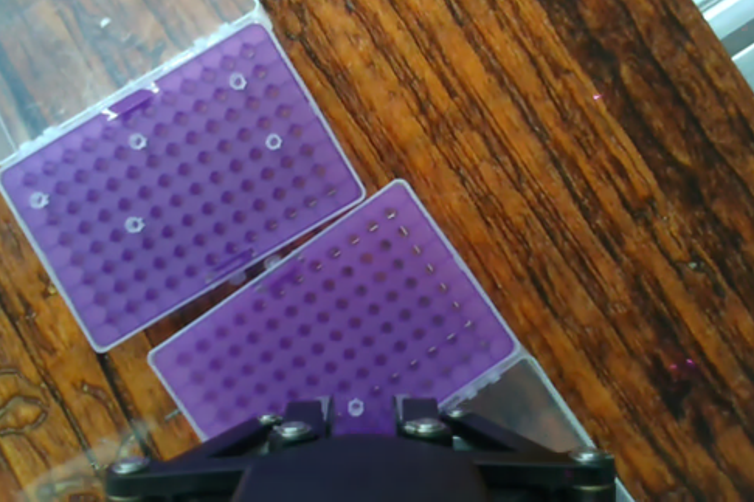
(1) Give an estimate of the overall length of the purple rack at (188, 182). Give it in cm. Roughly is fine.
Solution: About 12cm.
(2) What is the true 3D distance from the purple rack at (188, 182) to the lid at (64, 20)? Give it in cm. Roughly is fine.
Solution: Just about 11cm.
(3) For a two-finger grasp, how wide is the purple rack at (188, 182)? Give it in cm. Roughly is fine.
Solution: That'd be about 8cm.
